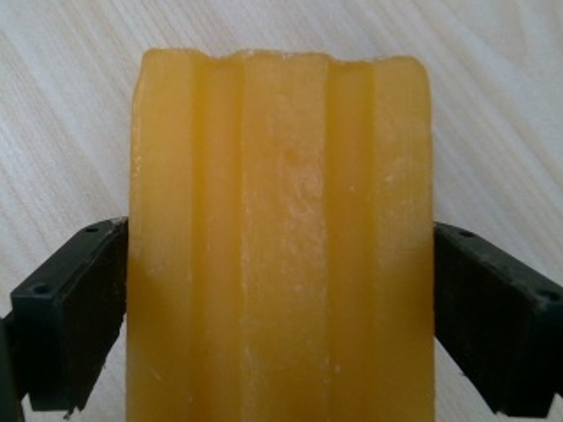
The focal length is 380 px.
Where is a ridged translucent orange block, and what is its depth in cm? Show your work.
Position in the image: (282, 259)
Opposite edges: (131, 236), (431, 236)
Size in pixels = 431 - 131 = 300 px
True size: about 6.1 cm
Distance = focal length * true size / size in pixels = 380 * 6.1 / 300 = 7.7 cm
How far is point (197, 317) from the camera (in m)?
0.08
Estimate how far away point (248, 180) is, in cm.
7.6
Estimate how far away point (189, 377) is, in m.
0.09
